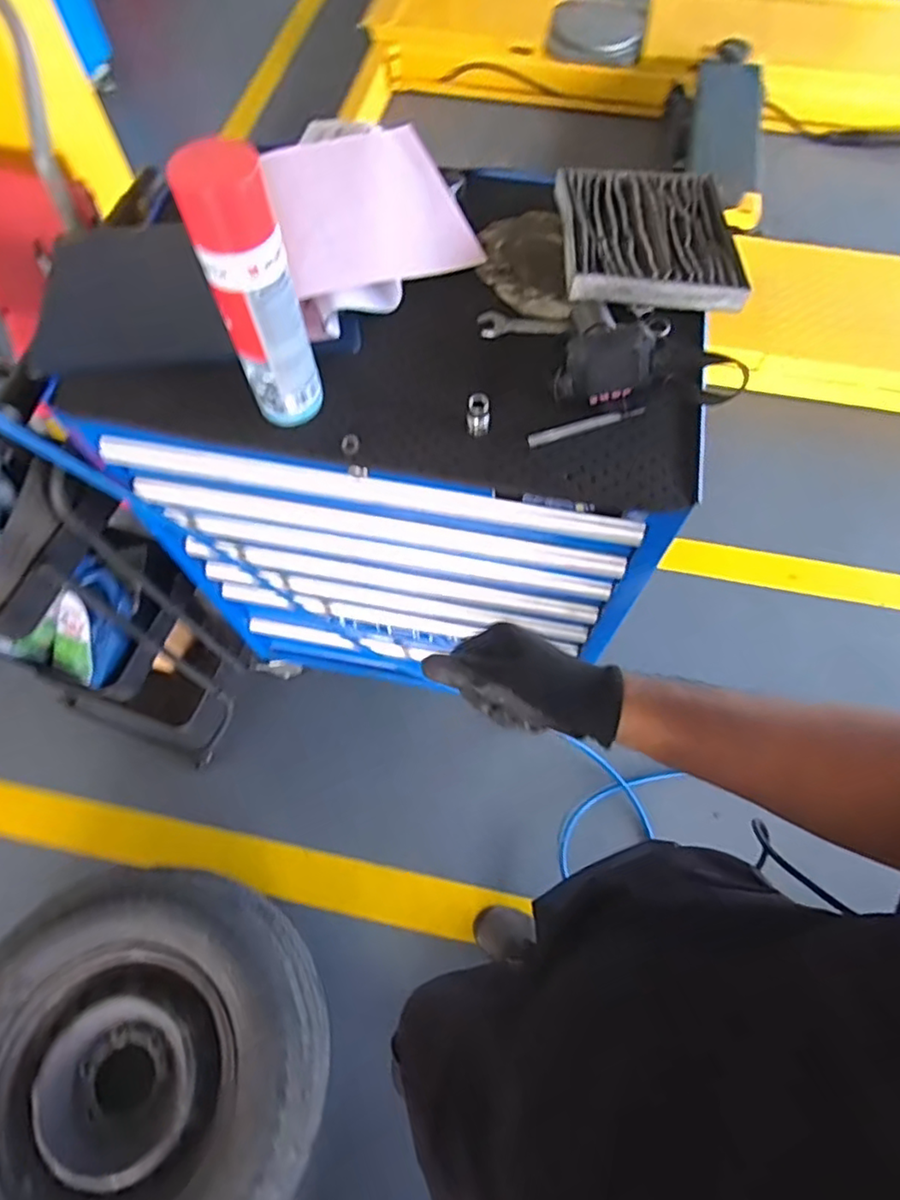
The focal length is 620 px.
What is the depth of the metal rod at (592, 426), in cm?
63.2
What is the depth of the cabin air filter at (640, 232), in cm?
71.0
